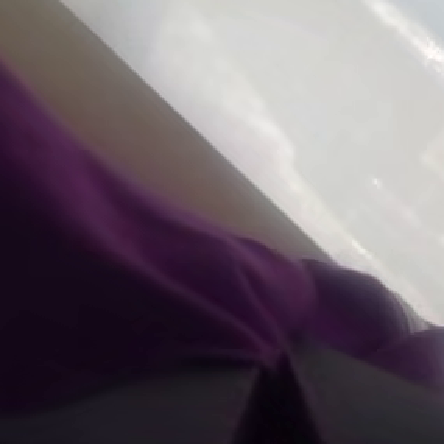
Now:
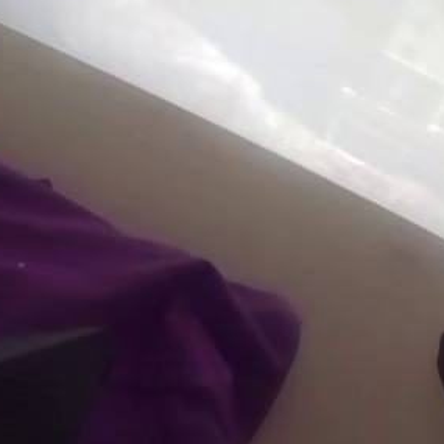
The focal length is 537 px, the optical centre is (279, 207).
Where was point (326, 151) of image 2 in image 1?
[338, 233]
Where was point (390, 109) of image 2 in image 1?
[412, 211]
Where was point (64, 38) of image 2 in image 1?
[115, 46]
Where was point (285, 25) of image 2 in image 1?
[337, 104]
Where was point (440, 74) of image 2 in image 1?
out of view
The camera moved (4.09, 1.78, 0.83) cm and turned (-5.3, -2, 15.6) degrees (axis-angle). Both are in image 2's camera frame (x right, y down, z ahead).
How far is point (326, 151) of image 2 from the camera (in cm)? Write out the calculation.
Same point in image 1: (338, 233)
Lens distortion: small
Without the rotation = (338, 233) rotated by (5.3, 2, -15.6) degrees = (355, 164)
Disparity in x = 355 − 326 = 29 px
Pixels from centre = 355 − 279 = 76 px
Depth = (focal length × move right − pixels from centre × move ahead) / disparity = (537 × 4.09 − 76 × 0.83) / 29 = (2196.33 − 63.08) / 29 = 2133.25 / 29 = 73.6 cm
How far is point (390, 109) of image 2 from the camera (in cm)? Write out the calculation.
Same point in image 1: (412, 211)
Lens distortion: small
Without the rotation = (412, 211) rotated by (5.3, 2, -15.6) degrees = (422, 122)
Disparity in x = 422 − 390 = 32 px
Pixels from centre = 422 − 279 = 143 px
Depth = (focal length × move right − pixels from centre × move ahead) / disparity = (537 × 4.09 − 143 × 0.83) / 32 = (2196.33 − 118.69) / 32 = 2077.64 / 32 = 64.9 cm
